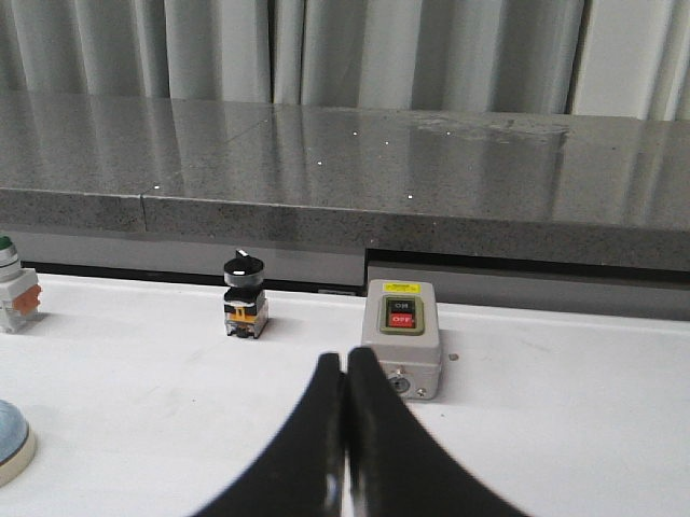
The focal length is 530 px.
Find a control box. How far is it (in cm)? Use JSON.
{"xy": [401, 318], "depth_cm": 40.5}
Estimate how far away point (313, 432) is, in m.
0.08
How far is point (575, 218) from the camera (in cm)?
48.7
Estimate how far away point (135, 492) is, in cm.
31.8
